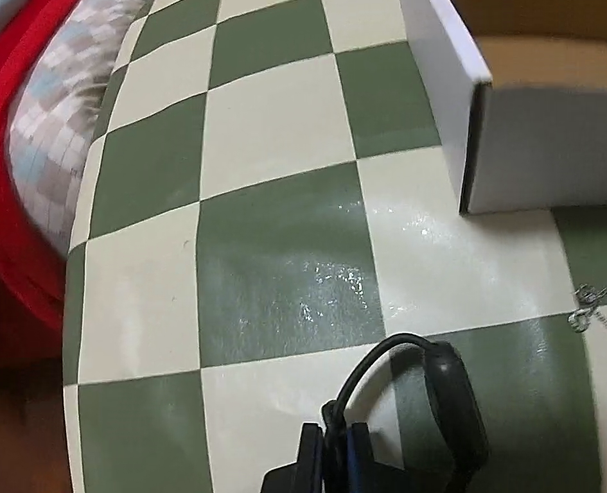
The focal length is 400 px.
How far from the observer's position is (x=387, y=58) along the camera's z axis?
0.598 ft

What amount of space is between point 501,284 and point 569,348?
33 mm

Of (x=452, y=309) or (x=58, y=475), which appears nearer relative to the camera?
(x=452, y=309)

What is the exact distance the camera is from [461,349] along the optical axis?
0.396ft

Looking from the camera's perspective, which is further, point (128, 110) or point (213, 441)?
point (128, 110)

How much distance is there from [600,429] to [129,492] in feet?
0.615

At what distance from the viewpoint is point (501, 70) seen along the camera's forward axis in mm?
160

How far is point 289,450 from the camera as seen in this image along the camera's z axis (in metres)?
0.123

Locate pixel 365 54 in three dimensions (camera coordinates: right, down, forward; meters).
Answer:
(0.030, -0.102, 0.187)

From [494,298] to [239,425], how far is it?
102 mm

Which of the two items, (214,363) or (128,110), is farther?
(128,110)

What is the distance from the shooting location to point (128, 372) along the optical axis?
15.3 centimetres

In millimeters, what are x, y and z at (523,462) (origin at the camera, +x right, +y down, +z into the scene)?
(72, 67, 99)

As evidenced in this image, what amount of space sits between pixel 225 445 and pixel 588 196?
0.539 ft

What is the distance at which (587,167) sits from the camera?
0.331 feet

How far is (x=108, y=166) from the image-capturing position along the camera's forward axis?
0.210m

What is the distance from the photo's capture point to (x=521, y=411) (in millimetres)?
106

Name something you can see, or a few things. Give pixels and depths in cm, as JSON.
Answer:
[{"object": "black watch", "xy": [451, 409], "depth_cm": 9.7}]
